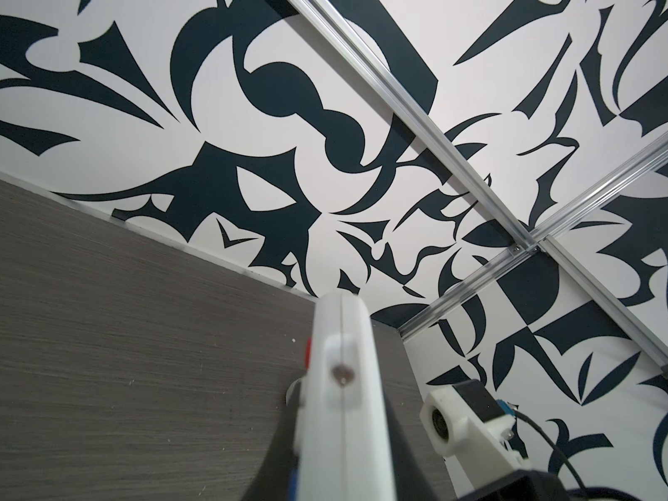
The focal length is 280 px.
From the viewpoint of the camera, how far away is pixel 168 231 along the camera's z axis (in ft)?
1.649

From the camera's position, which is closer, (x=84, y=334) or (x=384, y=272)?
(x=84, y=334)

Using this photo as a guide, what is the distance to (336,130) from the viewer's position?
44.8 cm

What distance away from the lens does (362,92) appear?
416mm

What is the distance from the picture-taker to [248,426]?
398 mm

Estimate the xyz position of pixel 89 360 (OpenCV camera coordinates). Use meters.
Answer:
(-0.275, 0.115, 0.323)

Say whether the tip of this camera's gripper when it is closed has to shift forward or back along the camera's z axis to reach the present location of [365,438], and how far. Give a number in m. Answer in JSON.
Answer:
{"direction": "back", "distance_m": 0.044}

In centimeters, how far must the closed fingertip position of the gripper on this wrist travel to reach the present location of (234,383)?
37.9

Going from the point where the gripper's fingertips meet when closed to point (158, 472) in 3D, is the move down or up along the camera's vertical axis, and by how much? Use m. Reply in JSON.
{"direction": "down", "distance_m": 0.173}

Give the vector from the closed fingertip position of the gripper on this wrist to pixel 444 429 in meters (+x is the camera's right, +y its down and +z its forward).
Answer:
(0.080, 0.073, 0.110)

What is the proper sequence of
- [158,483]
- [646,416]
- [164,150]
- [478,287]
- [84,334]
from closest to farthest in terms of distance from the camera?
[158,483], [84,334], [164,150], [646,416], [478,287]

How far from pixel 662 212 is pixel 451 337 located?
0.504 m

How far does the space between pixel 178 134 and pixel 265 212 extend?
18.0cm

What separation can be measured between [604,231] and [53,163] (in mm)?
1024

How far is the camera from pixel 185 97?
378 millimetres

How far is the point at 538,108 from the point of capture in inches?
18.97

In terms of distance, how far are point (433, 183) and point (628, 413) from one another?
514 millimetres

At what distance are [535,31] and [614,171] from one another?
410 mm

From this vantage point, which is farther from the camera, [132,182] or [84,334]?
[132,182]

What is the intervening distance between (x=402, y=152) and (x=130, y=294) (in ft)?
1.551

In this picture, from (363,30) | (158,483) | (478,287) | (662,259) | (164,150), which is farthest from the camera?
(478,287)

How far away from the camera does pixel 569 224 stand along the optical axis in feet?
2.169

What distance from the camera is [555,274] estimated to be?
0.653 meters

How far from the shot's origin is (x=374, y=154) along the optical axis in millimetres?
489

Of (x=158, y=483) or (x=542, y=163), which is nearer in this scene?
(x=158, y=483)

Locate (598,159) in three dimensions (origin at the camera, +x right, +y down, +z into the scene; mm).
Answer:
(560, -181, 582)

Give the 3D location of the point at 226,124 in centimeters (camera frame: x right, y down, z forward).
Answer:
(-15.9, -17.6, 41.0)
